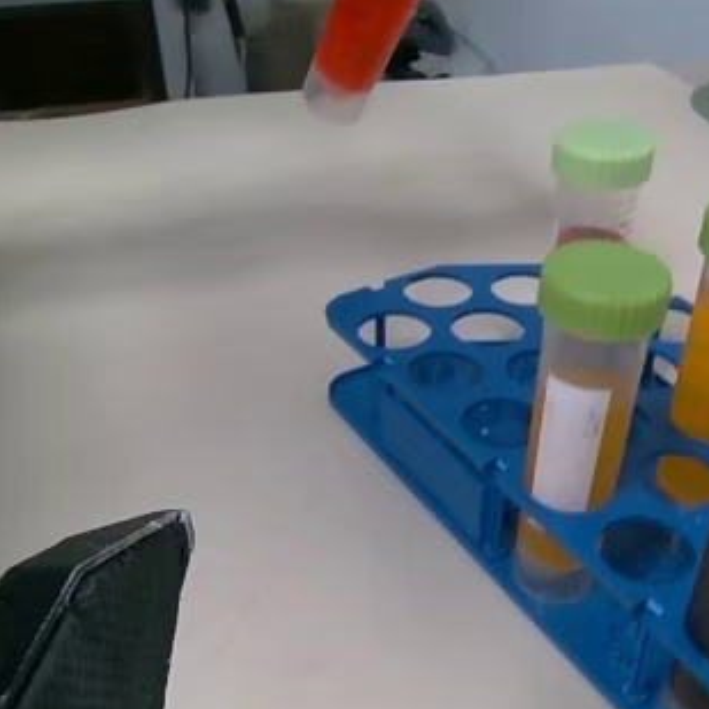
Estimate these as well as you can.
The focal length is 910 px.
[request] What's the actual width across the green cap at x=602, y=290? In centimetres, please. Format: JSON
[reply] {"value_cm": 3.4}
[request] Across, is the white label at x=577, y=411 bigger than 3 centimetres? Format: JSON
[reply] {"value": false}
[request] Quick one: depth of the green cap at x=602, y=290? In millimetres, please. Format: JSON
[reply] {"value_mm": 232}
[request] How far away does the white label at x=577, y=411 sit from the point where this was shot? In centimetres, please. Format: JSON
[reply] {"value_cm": 25.3}
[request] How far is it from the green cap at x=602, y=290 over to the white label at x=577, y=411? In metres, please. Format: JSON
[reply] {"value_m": 0.036}
